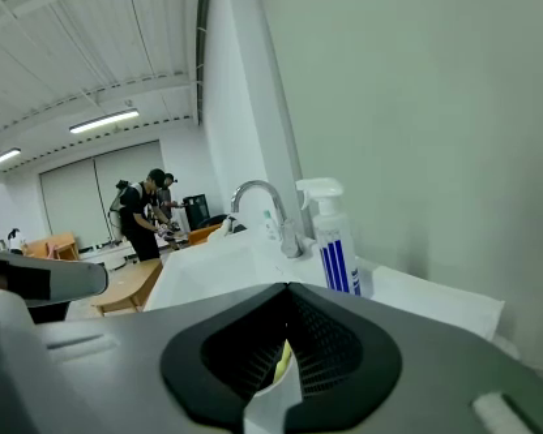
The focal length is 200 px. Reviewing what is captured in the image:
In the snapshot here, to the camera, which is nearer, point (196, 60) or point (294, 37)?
point (294, 37)

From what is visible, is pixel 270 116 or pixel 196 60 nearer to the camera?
pixel 270 116

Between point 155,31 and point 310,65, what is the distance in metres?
2.329

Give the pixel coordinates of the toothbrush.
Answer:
(285,359)

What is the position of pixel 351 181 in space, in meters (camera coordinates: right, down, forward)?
(0.260, -0.112, 0.597)

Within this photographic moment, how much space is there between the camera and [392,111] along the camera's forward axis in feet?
1.251

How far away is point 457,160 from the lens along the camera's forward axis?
285 mm

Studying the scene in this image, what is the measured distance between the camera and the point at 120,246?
3879 millimetres

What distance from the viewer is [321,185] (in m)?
0.307

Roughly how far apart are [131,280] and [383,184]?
87.79 inches

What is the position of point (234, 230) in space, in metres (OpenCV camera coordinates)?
(-0.396, 0.141, 2.103)

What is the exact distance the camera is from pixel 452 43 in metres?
0.191

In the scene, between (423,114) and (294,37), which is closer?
(423,114)

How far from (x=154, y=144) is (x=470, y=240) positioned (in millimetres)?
5026

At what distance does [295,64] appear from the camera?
0.646m

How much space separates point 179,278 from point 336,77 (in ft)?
2.876

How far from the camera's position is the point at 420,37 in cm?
23.7

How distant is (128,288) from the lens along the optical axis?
1.560 metres
